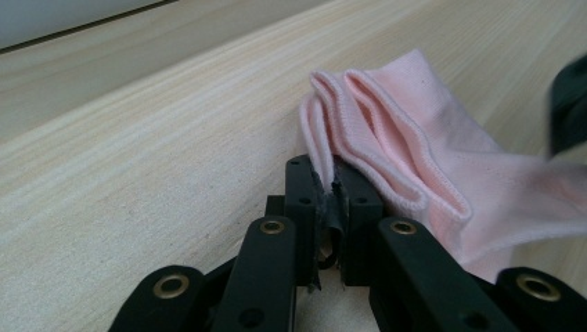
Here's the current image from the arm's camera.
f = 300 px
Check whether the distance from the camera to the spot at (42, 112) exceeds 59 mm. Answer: Yes.
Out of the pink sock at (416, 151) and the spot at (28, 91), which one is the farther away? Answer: The spot at (28, 91) is deeper.
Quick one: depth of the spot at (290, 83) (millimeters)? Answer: Around 147 mm.
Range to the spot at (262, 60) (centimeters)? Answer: Roughly 15.2 cm.
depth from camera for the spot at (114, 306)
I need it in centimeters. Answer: About 8.6 cm from the camera.
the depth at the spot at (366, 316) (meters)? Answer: The spot at (366, 316) sits about 0.097 m away.
